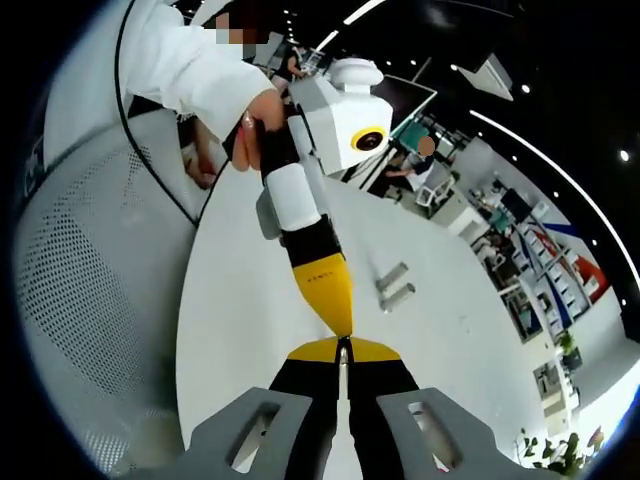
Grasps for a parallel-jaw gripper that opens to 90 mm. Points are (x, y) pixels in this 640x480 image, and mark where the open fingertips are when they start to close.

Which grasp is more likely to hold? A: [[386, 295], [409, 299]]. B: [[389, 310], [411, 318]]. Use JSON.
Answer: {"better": "A", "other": "misses"}

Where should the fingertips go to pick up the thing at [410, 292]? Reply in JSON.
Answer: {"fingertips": [[391, 287], [405, 307]]}

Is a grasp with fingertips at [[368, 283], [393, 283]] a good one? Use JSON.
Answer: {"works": false, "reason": "finger_hits_object"}

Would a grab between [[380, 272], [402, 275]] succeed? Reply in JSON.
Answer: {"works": true}

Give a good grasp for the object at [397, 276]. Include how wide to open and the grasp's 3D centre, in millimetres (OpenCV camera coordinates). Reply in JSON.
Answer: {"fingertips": [[387, 266], [398, 286]], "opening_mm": 43, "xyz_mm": [105, 54, 357]}

